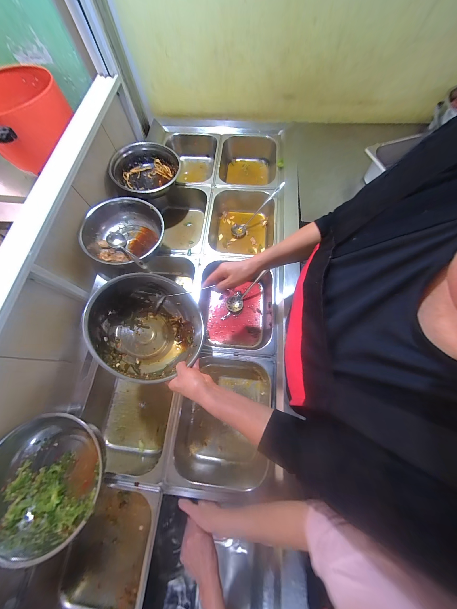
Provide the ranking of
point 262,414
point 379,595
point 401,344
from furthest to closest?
1. point 262,414
2. point 379,595
3. point 401,344

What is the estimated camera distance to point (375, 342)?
7.44 inches

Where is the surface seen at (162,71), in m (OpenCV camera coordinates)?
(-0.272, -0.967, 0.799)

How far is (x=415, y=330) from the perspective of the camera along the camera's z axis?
164 mm

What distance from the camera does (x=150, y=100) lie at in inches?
36.03

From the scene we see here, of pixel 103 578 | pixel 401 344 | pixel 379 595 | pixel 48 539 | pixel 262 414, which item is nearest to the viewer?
pixel 401 344

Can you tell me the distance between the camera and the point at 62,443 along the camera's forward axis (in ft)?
1.618

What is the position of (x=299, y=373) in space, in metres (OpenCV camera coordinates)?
(0.100, 0.098, 0.274)

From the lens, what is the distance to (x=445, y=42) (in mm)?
668

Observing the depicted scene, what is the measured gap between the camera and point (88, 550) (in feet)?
1.662

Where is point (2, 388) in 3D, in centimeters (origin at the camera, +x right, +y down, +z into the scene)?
(-56.4, 20.9, 48.2)

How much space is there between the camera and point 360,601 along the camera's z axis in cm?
21.7

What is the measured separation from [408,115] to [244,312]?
3.654ft

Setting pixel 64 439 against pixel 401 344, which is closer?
pixel 401 344

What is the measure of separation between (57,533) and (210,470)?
0.342m

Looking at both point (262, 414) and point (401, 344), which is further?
point (262, 414)

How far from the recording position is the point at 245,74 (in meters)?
0.739

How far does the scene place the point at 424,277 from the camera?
0.164m

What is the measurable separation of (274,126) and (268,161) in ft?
0.440

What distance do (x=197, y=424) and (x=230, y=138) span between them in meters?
1.172

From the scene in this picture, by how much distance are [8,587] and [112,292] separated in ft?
2.363

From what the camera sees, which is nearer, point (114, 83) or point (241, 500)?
point (241, 500)

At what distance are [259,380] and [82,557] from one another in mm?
646
